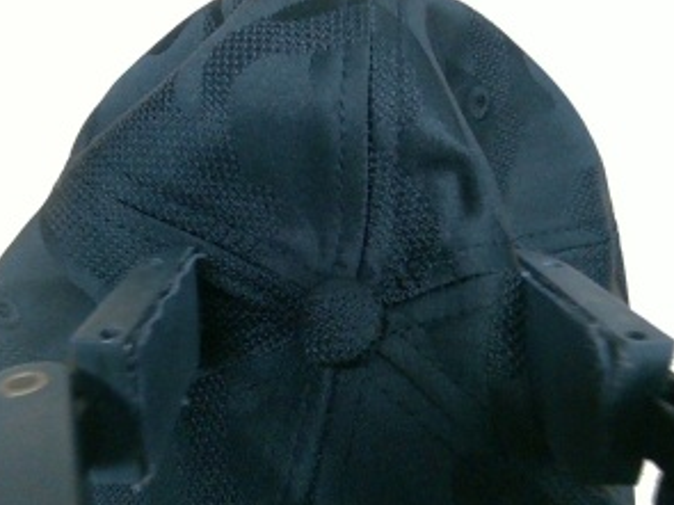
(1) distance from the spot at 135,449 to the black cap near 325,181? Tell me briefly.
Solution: Looks like 5.3 centimeters.
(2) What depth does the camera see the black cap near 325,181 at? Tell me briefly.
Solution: Maybe 9.0 centimeters.
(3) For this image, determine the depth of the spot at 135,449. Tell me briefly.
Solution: Around 6.7 centimeters.
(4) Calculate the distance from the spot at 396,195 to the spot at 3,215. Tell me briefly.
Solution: 17.3 centimeters or so.
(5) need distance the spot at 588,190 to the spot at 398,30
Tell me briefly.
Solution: 5.6 centimeters
